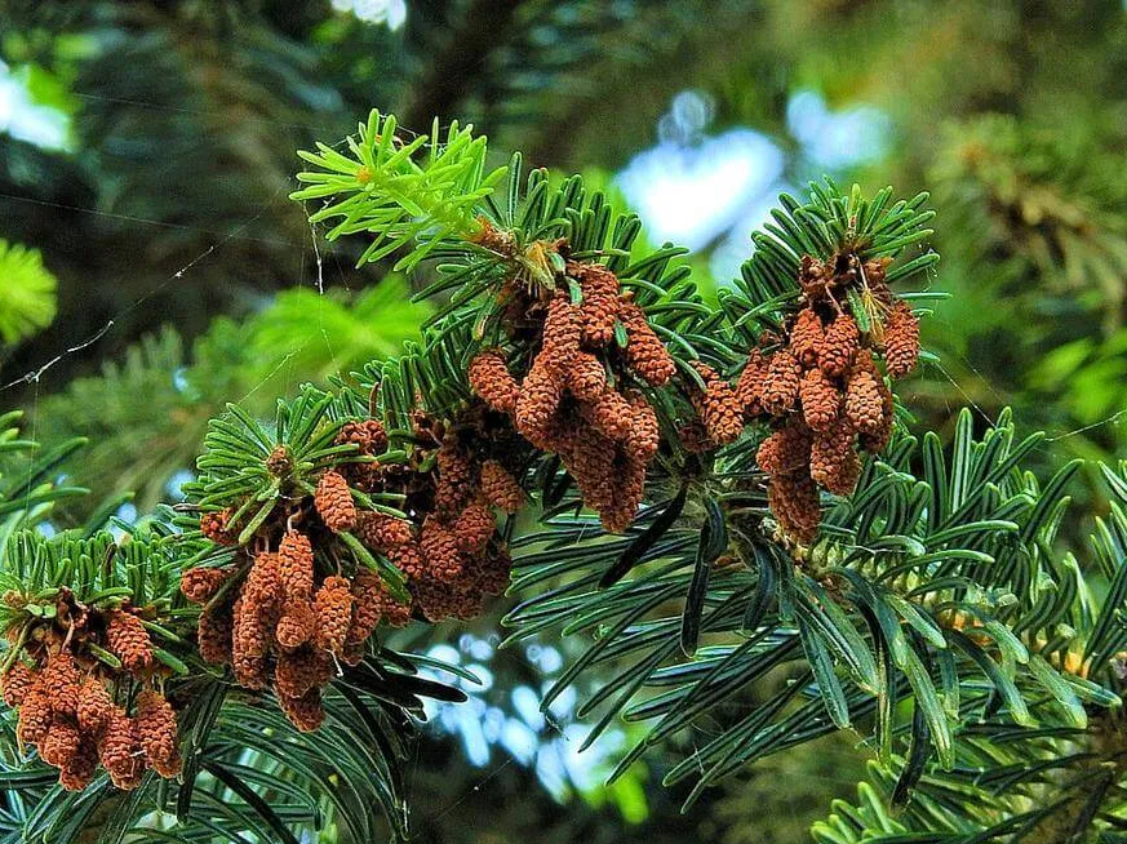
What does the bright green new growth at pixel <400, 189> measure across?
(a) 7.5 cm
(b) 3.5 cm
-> b
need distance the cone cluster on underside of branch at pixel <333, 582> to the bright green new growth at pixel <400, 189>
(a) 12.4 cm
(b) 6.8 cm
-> b
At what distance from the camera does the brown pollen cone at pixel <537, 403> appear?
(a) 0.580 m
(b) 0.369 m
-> b
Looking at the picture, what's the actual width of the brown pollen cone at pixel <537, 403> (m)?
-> 0.007 m
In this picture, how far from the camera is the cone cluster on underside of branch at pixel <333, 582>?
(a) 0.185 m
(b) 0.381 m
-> b
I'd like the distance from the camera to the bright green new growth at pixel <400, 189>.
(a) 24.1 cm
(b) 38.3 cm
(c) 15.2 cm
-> b
